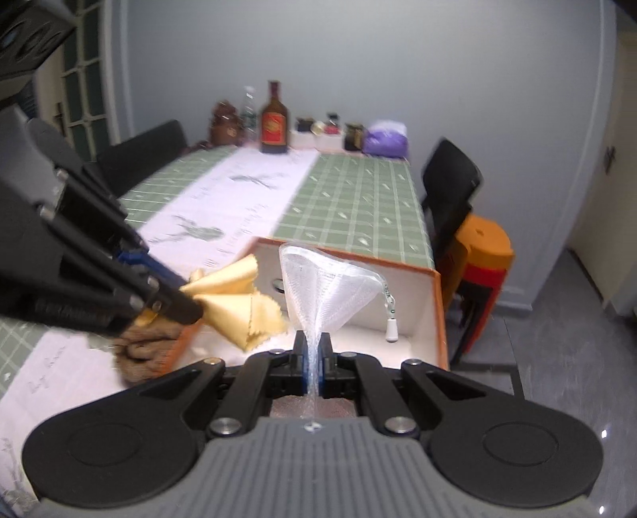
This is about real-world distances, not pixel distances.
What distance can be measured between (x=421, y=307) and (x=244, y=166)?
71.8 centimetres

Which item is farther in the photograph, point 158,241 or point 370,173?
point 370,173

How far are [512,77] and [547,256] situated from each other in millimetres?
868

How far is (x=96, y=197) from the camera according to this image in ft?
0.412

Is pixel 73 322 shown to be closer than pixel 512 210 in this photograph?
Yes

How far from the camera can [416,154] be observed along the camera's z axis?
1.030 m

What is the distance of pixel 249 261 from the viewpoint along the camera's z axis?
20.2 centimetres

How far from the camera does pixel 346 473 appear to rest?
0.043 meters

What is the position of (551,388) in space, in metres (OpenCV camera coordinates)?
(1.166, 0.592, 1.026)

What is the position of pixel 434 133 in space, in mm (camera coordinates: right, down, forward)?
(449, -497, 964)

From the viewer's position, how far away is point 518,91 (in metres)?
0.769

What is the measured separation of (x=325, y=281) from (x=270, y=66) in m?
1.071

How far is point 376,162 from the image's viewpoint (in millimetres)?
929

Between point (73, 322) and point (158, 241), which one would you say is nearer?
point (73, 322)

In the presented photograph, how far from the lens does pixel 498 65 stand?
73.5cm

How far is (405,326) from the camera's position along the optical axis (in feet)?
1.212

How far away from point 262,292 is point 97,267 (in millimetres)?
309
